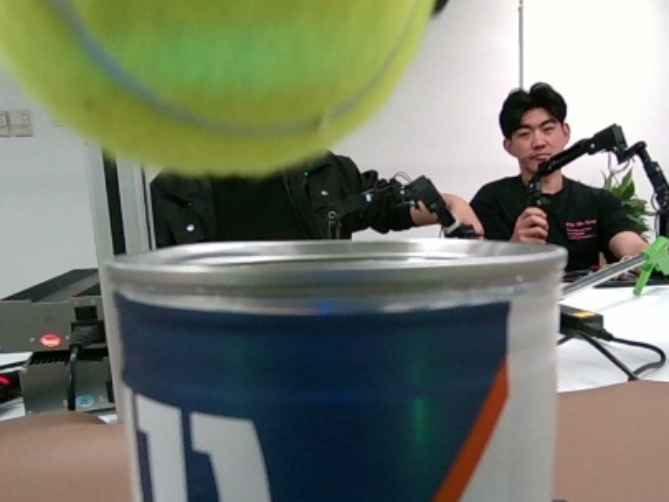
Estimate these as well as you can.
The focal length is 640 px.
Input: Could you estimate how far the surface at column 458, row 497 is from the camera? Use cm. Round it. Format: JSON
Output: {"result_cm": 9}
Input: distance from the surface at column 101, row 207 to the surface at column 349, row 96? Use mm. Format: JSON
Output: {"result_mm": 436}
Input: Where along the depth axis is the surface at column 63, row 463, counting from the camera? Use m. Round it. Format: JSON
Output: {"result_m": 0.51}
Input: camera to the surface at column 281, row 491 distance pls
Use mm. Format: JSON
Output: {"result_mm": 90}
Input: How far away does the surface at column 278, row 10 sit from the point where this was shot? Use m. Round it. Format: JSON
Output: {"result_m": 0.14}
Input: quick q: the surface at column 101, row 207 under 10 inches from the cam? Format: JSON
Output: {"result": false}
